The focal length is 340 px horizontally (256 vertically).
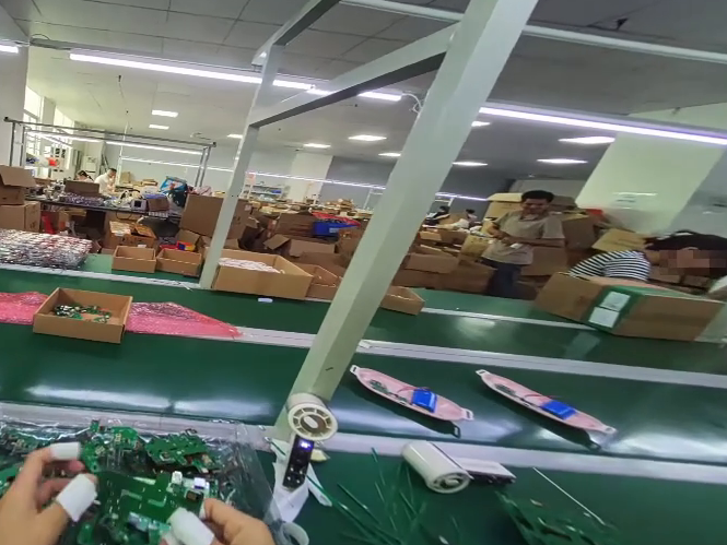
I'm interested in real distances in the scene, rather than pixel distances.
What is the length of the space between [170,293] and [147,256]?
14.74 inches

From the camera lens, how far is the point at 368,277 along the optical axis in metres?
0.539

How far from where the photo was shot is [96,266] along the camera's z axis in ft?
3.611

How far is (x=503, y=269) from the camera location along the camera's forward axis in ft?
20.796

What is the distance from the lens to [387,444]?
77.1 cm

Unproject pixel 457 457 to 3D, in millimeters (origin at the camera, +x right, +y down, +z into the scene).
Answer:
(115, 375, 760)

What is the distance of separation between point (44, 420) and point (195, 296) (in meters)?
0.797

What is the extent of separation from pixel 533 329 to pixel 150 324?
2187 mm

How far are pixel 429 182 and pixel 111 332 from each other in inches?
26.98

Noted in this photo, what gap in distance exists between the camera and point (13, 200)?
1.668 m

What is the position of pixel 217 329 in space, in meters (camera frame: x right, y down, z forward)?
(-0.332, 0.216, 0.920)

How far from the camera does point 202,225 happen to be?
290.0 cm

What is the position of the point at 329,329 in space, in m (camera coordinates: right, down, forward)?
(-0.041, 0.110, 0.575)

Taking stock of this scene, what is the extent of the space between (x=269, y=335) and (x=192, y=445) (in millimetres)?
567

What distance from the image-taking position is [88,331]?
631mm

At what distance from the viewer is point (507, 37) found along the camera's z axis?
458 mm

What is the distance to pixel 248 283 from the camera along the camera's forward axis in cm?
126.7
